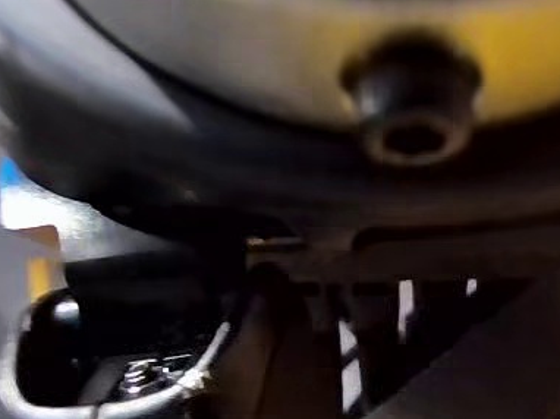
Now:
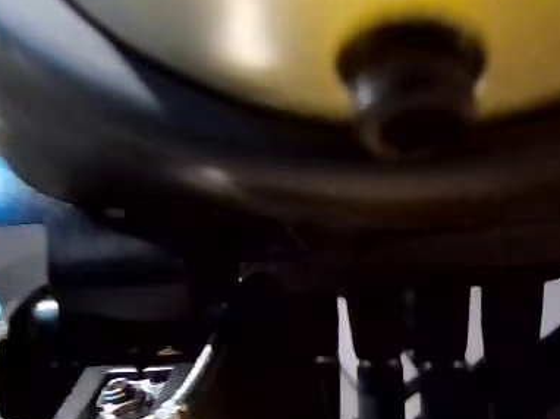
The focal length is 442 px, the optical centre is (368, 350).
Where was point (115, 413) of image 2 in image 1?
moved
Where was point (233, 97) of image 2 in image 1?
on the gripper
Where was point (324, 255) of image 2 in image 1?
on the gripper
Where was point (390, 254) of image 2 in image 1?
on the gripper
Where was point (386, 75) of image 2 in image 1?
on the gripper
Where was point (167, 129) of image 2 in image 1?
on the gripper
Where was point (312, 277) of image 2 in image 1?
on the gripper
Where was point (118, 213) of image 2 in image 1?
on the gripper
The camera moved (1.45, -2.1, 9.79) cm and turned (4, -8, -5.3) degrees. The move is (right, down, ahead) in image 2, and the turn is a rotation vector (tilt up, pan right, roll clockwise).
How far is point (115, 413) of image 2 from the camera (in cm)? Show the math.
Same point in image 1: it moved, so can't triangulate
Depth by eye: about 5.2 cm
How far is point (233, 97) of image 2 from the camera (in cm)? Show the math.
Same point in image 1: it moves with the camera, so can't triangulate
Depth by eye: about 4.7 cm
